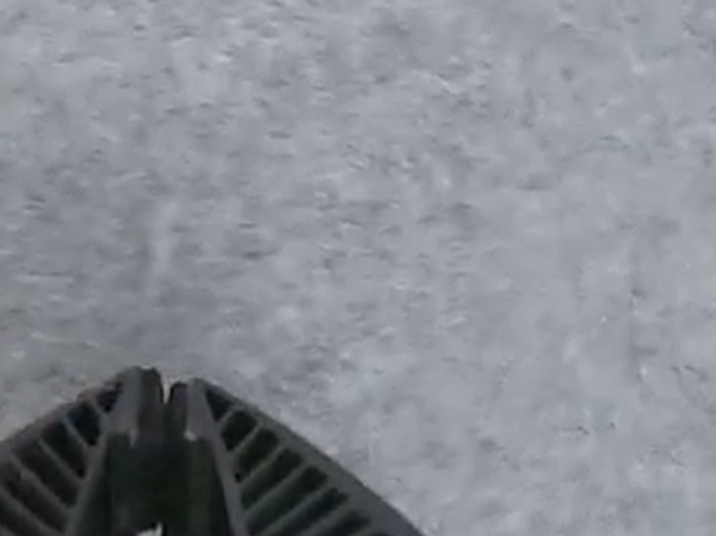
front-most of the surface at 103,457, the surface at 302,243: The surface at 103,457.
direct distance the surface at 605,54–the surface at 262,388: 196 millimetres.
farther of the surface at 89,509 and the surface at 320,241: The surface at 320,241.
proximity winner the surface at 605,54 vs the surface at 262,388: The surface at 262,388.
the surface at 176,5 camera distance: 325 millimetres.
